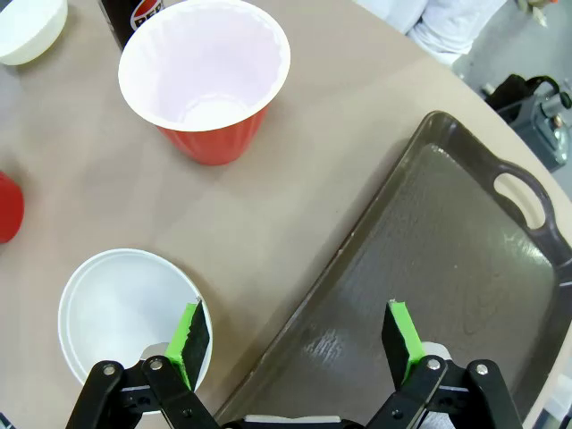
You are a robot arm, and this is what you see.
1. What depth does the camera see pixel [364, 223] at (mm)?
242 mm
2. What depth does the camera see pixel [85, 306] at (mm)?
204 mm
3. What depth does the camera see pixel [163, 27] at (mm)?
165 mm
4. What depth does the camera see pixel [54, 192] at (mm)?
236 mm
5. What depth does the camera see pixel [243, 50] at (mm)?
197 mm
6. What depth does the camera see pixel [498, 258] at (mm)?
273 mm
